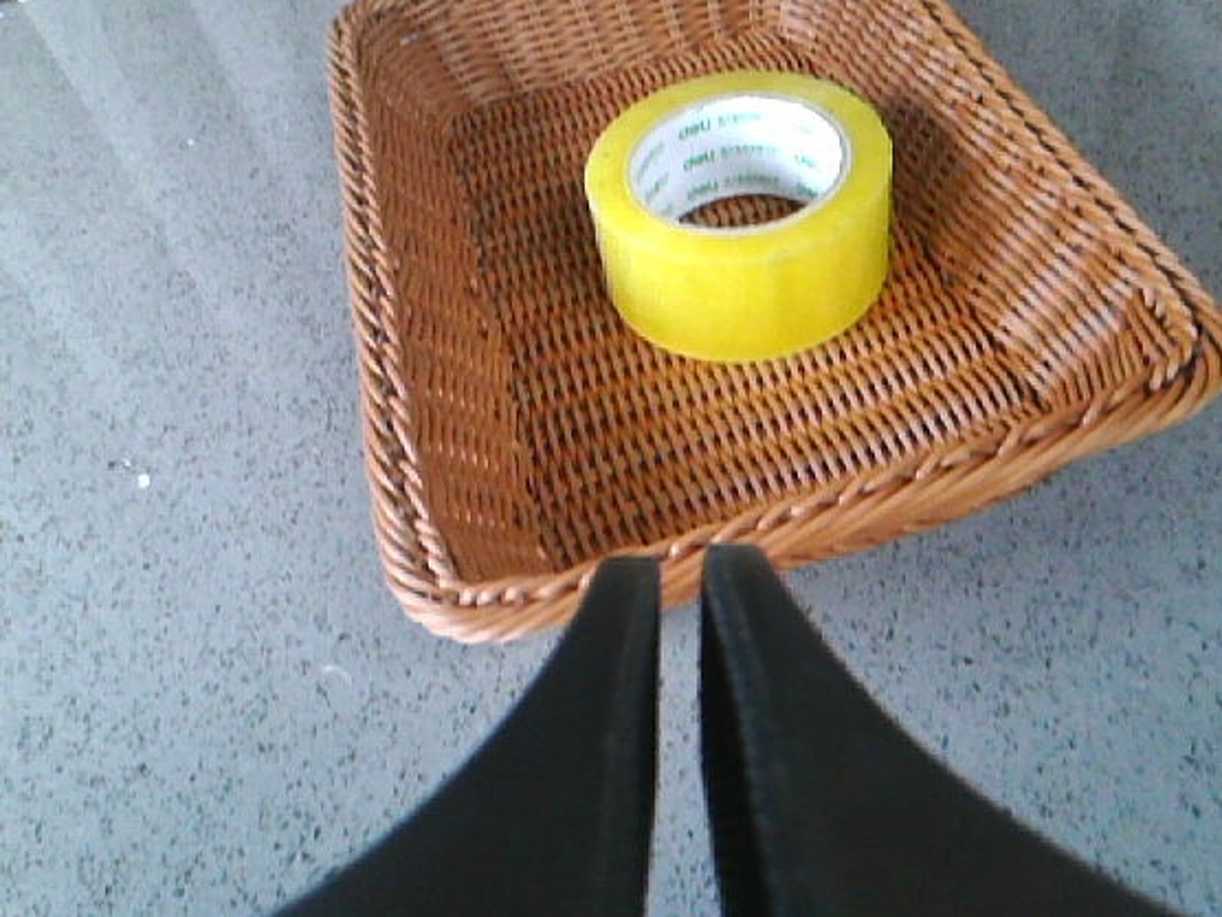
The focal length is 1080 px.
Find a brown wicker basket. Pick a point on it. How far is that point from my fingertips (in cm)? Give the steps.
Where the fingertips would meet: at (699, 658), depth ≈ 11.6 cm
Brown wicker basket: at (1038, 337), depth ≈ 35.6 cm
Forward = object depth − fingertip depth = 35.6 − 11.6 = 24.0 cm
Right of the fingertips ≈ 11.0 cm
Down from the fingertips ≈ -3.7 cm
Total distance = √(forward² + right² + down²) = √(24.0² + 11.0² + (-3.7)²) = 26.7 cm
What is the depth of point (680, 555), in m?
0.27
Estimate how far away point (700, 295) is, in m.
0.36
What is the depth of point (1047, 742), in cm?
29.5
